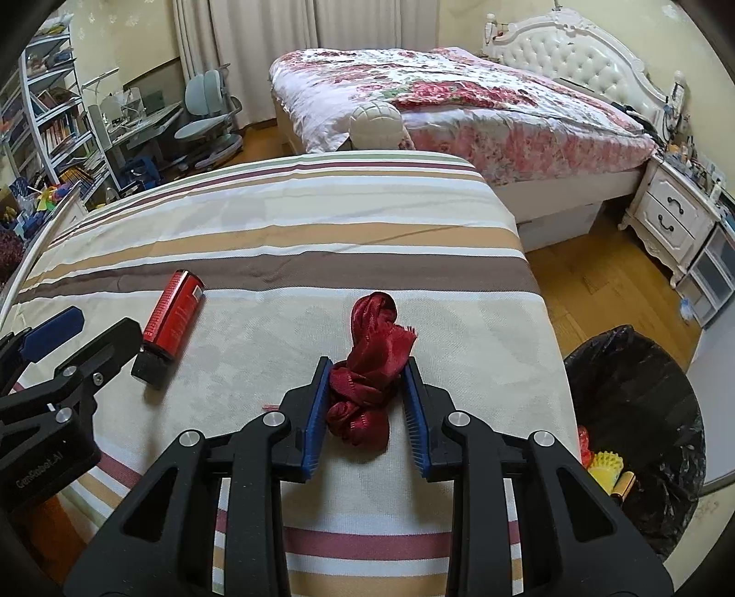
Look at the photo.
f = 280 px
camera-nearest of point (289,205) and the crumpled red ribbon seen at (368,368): crumpled red ribbon seen at (368,368)
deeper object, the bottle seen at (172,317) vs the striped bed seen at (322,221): striped bed
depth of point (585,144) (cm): 60.9
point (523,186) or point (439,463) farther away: point (523,186)
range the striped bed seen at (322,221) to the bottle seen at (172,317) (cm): 12.1
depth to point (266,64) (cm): 175.1
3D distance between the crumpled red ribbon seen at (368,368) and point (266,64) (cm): 279.6
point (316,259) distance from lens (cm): 17.3
